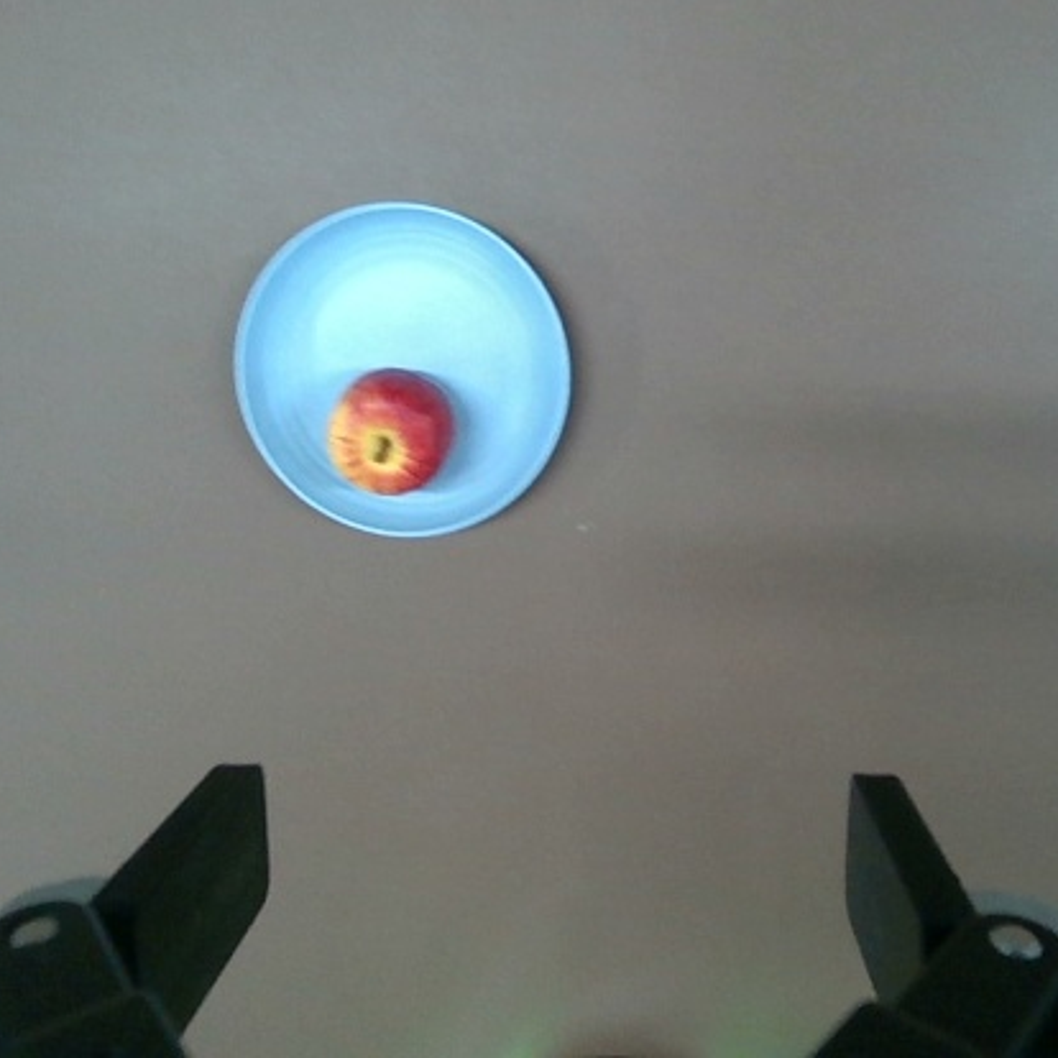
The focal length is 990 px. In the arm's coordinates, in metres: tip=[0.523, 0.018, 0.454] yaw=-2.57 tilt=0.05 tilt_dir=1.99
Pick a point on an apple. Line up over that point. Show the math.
Apple: pixel (394, 420)
Spot straight below the gripper: (611, 453)
Offset right in the picture: about -0.120 m
Offset up in the picture: about 0.030 m
Picture right, in the arm's axes = (cos(yaw), sin(yaw)) = (cos(-2.57), sin(-2.57)) = (-0.841, -0.541)
Picture up, in the arm's axes = (-sin(yaw), cos(yaw)) = (0.541, -0.841)
Move = offset right * picture right + offset up * picture up = -0.120 * (-0.841, -0.541) + 0.030 * (0.541, -0.841) = (0.117, 0.040) m
Goal = tip + move = (0.523, 0.018) + (0.117, 0.040) = (0.640, 0.058) m
Distance to move = sqrt(0.117^2 + 0.040^2) = 0.124 m
Lined up to begin with (within 0.02 m)? 0.124 >= 0.02, so no
